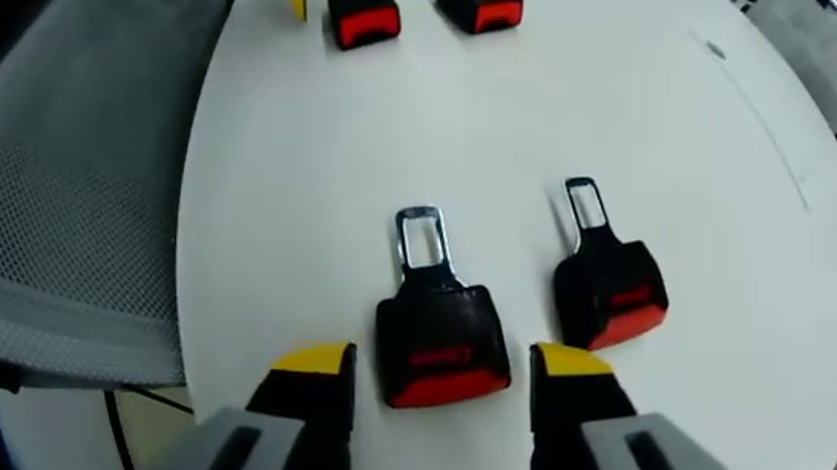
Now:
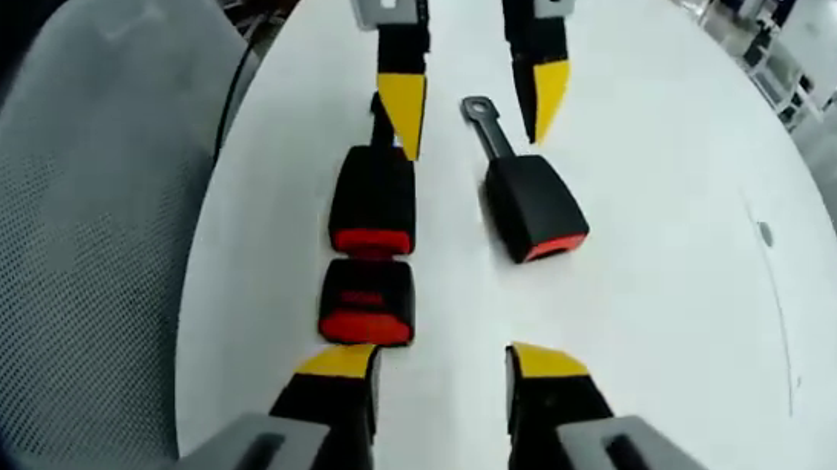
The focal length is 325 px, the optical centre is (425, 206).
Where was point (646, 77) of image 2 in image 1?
out of view
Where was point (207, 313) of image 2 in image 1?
[219, 122]
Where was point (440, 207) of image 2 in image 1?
[405, 17]
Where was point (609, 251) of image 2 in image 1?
[553, 31]
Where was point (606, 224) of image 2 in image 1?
[545, 18]
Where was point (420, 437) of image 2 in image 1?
[424, 152]
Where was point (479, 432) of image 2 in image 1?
[478, 142]
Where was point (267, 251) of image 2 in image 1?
[270, 68]
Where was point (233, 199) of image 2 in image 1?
[237, 53]
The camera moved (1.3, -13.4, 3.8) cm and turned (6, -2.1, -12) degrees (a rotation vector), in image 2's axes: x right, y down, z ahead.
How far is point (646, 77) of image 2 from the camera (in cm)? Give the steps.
Same point in image 1: out of view, so can't triangulate
Estimated depth ≈ 36.1 cm
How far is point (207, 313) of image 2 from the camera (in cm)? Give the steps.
Same point in image 1: (219, 122)
Lens distortion: too large to triangulate
Estimated depth ≈ 16.4 cm
